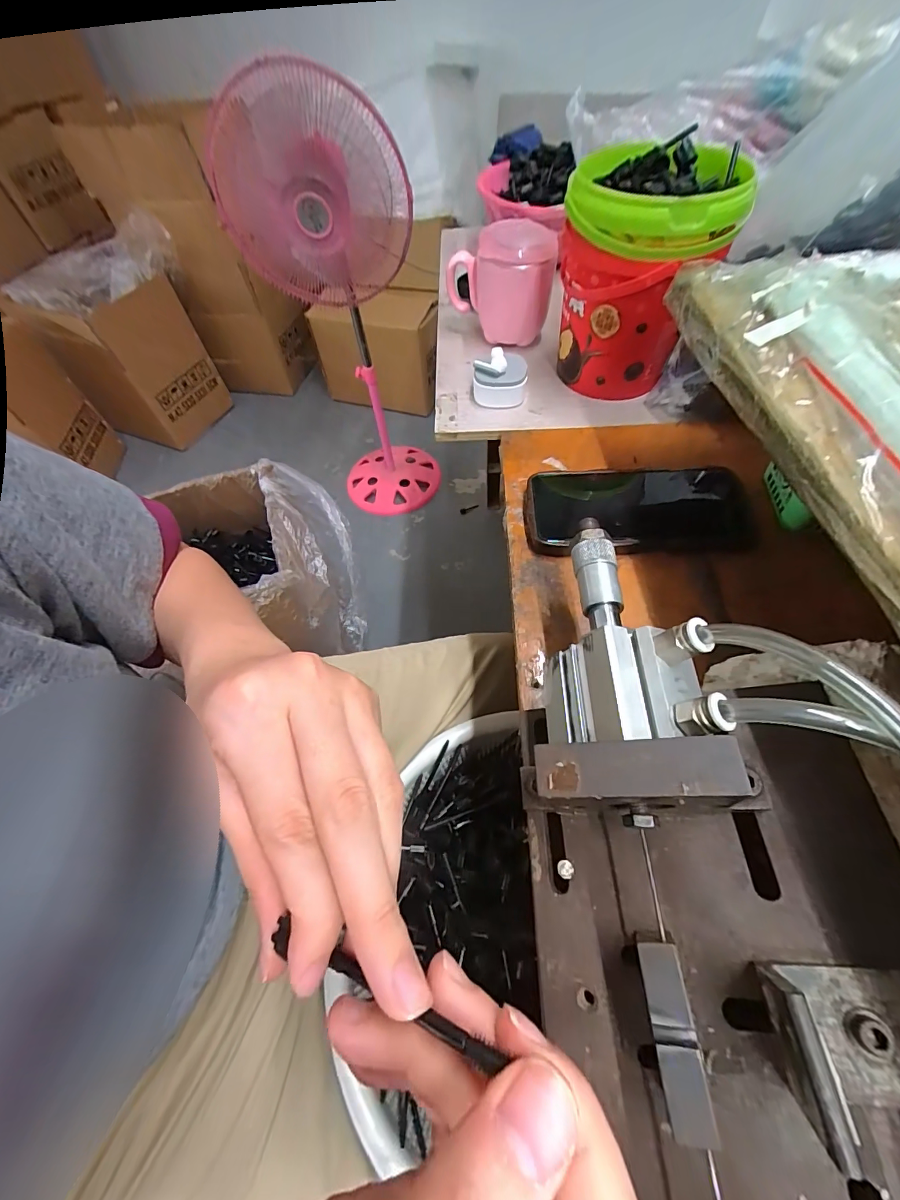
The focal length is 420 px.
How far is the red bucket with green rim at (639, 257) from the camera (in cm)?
37.4
